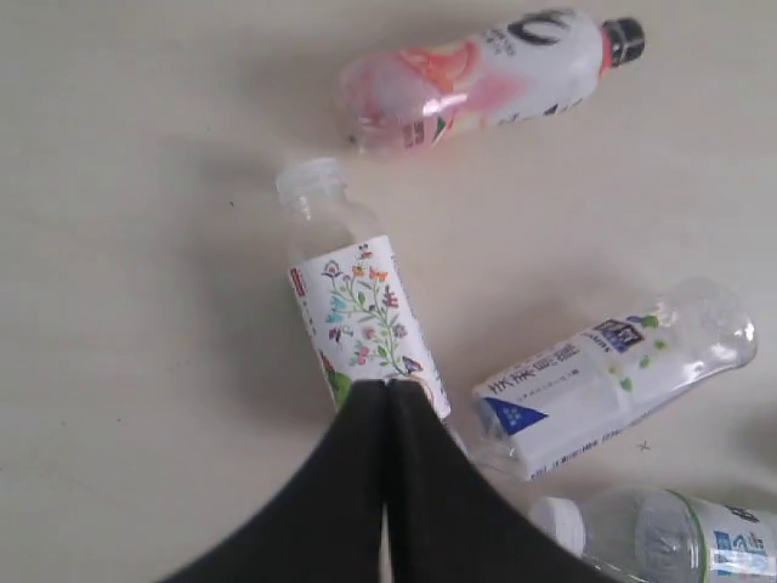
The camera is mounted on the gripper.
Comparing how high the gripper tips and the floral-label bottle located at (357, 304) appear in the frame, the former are lower.
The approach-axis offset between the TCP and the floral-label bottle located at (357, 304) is 20 centimeters.
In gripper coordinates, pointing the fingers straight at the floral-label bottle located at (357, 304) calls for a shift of 2 centimeters to the left and 7 centimeters down.
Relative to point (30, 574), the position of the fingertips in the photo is higher.
